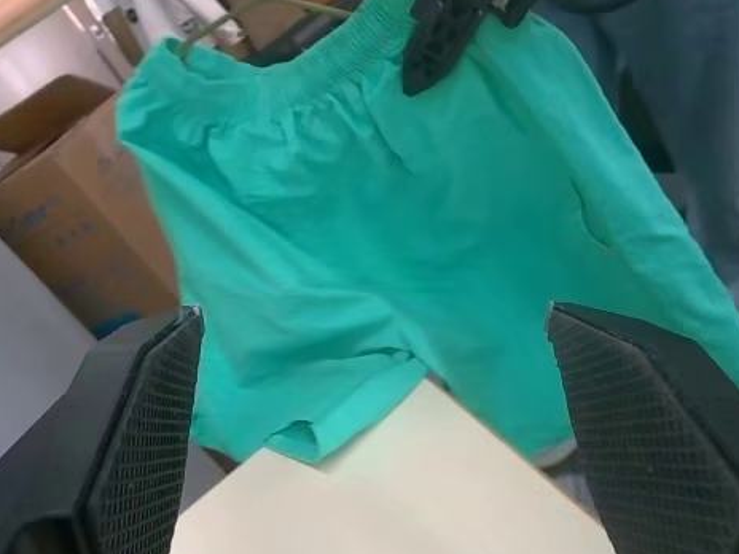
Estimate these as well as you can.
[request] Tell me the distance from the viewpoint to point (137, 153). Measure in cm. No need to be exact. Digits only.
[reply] 40
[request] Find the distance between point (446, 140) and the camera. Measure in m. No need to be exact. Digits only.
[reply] 0.39
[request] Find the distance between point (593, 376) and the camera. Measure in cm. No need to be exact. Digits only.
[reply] 9
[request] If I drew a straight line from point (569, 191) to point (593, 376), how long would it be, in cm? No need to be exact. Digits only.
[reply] 33
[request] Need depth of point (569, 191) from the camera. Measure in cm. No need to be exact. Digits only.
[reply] 40
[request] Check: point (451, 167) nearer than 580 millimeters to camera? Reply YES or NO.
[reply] YES
